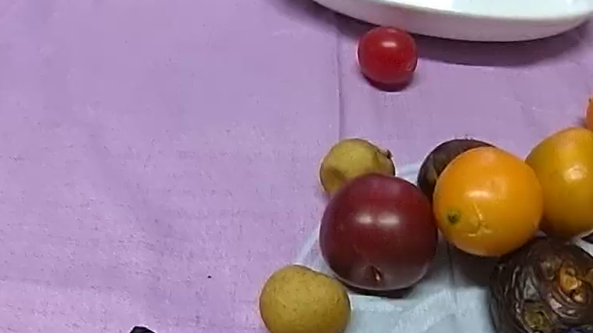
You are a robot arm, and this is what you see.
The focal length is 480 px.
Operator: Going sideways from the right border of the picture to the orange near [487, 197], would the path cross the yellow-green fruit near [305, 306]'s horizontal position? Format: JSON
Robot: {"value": "no"}
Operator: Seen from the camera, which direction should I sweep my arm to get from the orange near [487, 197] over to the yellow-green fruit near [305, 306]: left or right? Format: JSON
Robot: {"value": "left"}
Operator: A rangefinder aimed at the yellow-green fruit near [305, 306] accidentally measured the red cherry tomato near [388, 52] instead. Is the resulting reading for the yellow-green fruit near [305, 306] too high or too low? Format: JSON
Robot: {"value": "too high"}
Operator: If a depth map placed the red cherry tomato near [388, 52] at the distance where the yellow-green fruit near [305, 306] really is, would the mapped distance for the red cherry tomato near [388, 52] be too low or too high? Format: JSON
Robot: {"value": "too low"}
